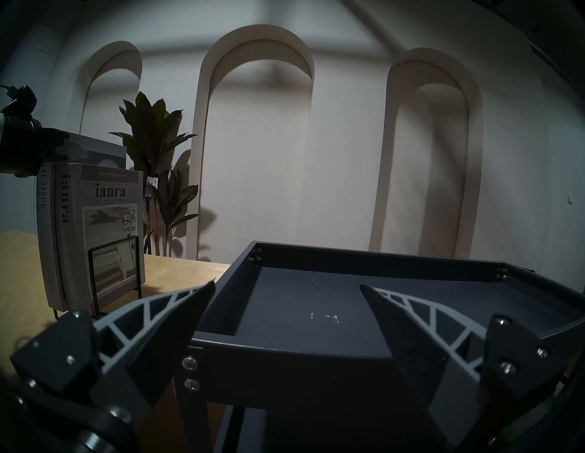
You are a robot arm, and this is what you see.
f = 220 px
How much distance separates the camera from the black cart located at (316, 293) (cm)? 38.4 centimeters.
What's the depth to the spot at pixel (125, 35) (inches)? Looks like 54.4 inches.
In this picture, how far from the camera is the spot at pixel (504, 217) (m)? Looks like 1.446 meters.
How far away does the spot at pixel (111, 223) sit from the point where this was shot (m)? Approximately 0.320 meters.
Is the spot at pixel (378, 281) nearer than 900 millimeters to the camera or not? Yes
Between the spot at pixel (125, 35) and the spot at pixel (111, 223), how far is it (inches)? Approximately 86.1 inches.
